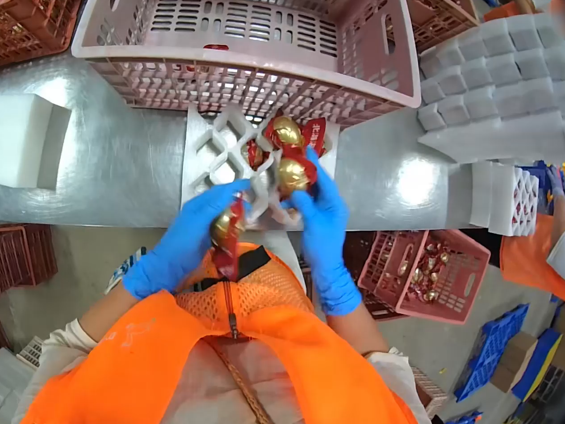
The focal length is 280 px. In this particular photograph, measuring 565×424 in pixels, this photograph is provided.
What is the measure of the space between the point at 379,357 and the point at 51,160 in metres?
0.682

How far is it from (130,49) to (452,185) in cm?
78.8

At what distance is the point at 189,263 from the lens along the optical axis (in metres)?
0.315

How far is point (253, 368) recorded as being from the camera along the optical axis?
0.209 meters

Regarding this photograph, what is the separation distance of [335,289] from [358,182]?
1.010 ft

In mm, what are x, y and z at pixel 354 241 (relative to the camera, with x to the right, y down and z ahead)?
(299, 121, 1102)

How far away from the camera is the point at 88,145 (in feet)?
1.421

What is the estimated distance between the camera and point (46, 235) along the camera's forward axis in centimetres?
96.9

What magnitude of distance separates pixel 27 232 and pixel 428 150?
1.549 m

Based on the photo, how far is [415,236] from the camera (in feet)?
2.561

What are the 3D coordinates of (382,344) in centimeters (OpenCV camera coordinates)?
(16.1, 19.7, 36.5)

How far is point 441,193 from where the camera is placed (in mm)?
667

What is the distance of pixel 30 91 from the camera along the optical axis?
0.370 metres

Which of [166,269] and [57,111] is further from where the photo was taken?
[57,111]

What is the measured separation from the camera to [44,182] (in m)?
0.405

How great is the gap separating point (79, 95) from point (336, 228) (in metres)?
0.549

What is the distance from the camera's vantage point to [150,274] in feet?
0.948

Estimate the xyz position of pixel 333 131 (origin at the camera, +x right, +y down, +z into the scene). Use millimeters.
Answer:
(98, -147, 487)

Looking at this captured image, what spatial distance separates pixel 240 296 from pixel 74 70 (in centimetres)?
56.5

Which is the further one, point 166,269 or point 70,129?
point 70,129
